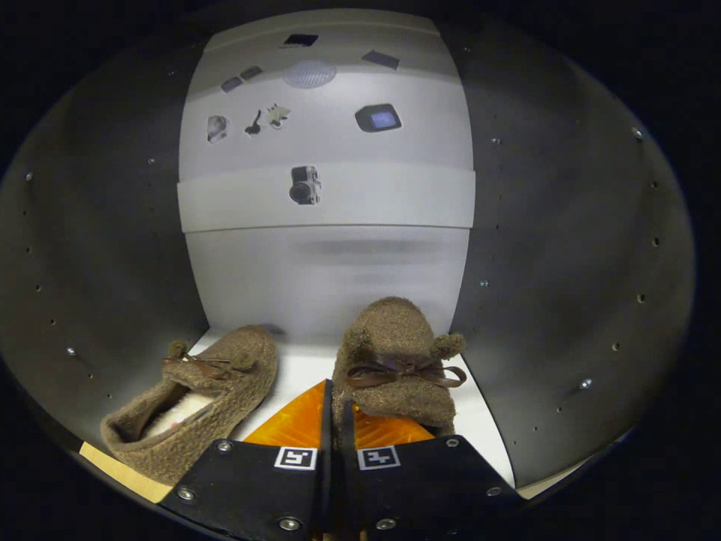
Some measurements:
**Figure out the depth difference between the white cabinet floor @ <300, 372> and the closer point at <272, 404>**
52 millimetres

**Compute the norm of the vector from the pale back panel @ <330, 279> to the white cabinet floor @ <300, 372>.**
126 millimetres

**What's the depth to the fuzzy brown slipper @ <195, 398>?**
131 millimetres

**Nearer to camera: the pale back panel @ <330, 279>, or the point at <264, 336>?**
The point at <264, 336>

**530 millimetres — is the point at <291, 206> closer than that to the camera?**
Yes

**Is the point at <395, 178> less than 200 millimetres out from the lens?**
No

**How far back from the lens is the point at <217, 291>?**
276 millimetres

